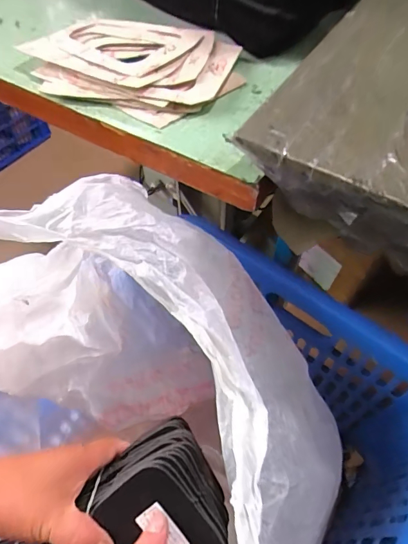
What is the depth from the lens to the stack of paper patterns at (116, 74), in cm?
45.6
